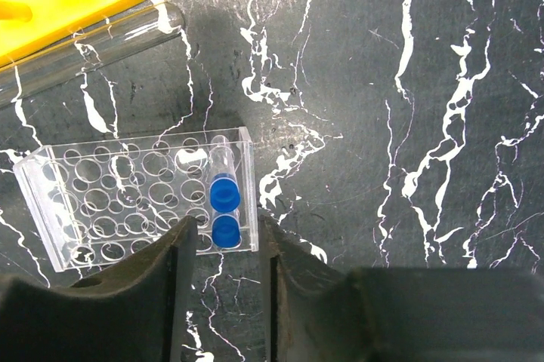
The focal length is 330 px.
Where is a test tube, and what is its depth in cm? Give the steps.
Location: (223, 188)
Endpoints: (209, 192), (239, 190)
Apparent size = √((239 − 209)² + (192 − 190)²) = 30 px
Actual size ≈ 1.2 cm
Distance from the camera = focal length × actual size / apparent size = 330 × 1.2 / 30 = 13.2 cm
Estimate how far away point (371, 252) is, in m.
0.268
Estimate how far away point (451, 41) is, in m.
0.203
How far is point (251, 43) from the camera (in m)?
0.194
